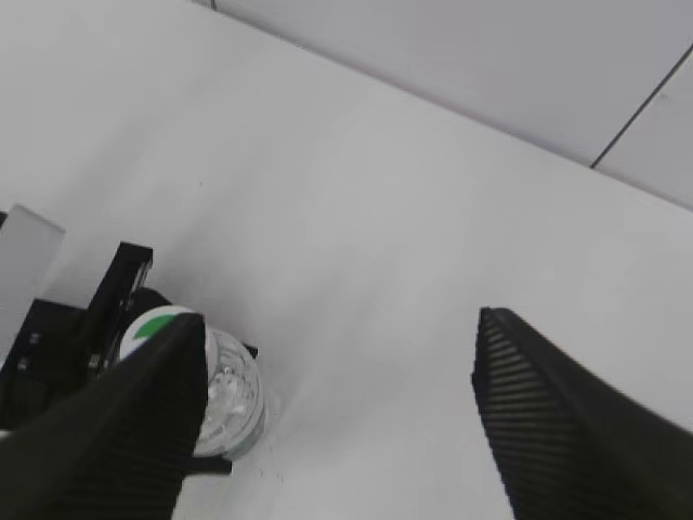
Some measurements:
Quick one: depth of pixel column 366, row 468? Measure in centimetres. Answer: 33.7 centimetres
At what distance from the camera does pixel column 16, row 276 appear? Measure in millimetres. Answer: 206 millimetres
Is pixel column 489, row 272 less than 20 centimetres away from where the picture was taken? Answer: No
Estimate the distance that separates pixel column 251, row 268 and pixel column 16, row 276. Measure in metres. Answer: 0.195 metres
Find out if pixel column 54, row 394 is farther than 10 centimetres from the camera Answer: Yes
